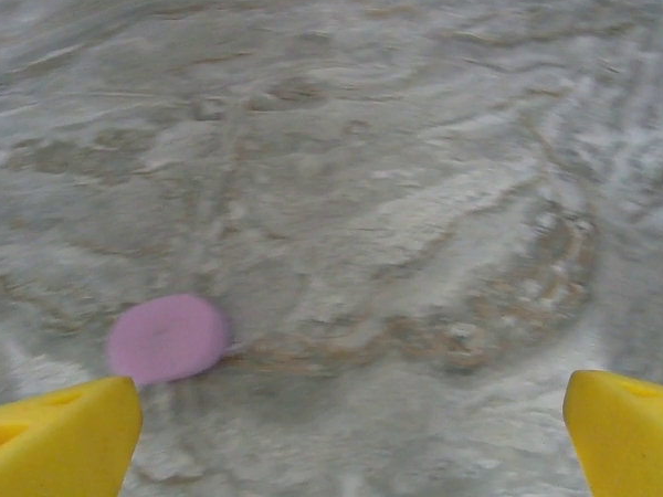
Question: What is the forward (approach-axis) distance from the jaw tips to the pink charging case at (168, 337)?
Options: 0.040 metres | 0.025 metres | 0.064 metres | 0.101 metres
Answer: 0.101 metres

Question: can u tell if the pink charging case at (168, 337) is left or right of gripper
Options: right | left
Answer: left

